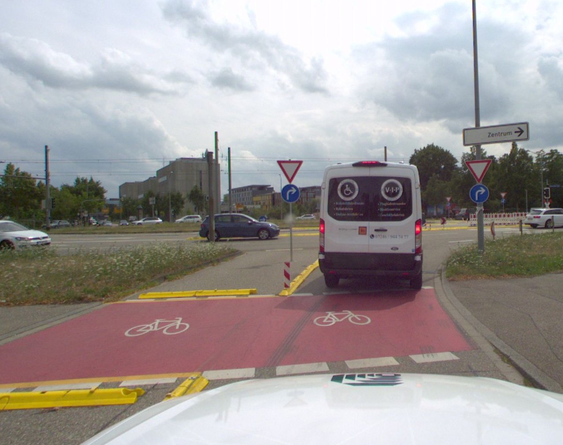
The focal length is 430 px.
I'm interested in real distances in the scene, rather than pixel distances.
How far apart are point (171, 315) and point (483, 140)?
10.5 metres

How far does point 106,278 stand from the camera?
396 inches

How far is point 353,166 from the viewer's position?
784cm

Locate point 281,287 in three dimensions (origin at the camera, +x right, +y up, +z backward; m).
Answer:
(0.07, -1.32, -8.95)

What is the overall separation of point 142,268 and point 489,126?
10.6 meters

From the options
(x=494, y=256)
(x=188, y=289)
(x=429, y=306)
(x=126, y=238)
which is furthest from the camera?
(x=126, y=238)

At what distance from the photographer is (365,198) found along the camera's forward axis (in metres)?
7.74

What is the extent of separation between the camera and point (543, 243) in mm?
15021

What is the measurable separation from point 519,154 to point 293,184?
204 ft

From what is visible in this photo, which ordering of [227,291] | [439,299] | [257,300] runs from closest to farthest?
[439,299]
[257,300]
[227,291]

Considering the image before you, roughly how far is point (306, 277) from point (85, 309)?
454 centimetres

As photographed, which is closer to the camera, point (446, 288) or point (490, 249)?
point (446, 288)

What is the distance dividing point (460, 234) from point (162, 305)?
2106cm

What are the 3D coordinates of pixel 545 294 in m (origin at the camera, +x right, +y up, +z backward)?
(4.73, -1.27, -6.95)

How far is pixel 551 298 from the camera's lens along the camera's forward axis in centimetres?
654

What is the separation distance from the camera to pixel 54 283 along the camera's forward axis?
9754 millimetres

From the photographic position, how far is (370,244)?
7604 millimetres

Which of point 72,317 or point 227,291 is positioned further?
point 227,291

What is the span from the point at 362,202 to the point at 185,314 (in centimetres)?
348

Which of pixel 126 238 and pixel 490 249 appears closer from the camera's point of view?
pixel 490 249

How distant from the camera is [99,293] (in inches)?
343

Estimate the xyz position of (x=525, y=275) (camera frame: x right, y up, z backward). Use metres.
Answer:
(5.73, -1.23, -9.17)

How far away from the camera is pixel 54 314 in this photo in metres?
7.55
